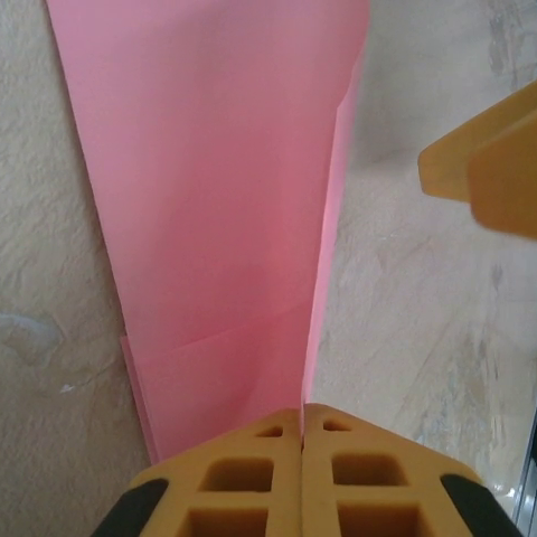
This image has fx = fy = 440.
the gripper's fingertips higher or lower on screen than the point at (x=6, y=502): higher
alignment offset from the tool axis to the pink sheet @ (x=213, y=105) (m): 0.024 left, 0.059 up
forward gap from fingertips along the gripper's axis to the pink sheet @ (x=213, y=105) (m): 0.054
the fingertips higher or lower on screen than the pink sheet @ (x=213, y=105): lower
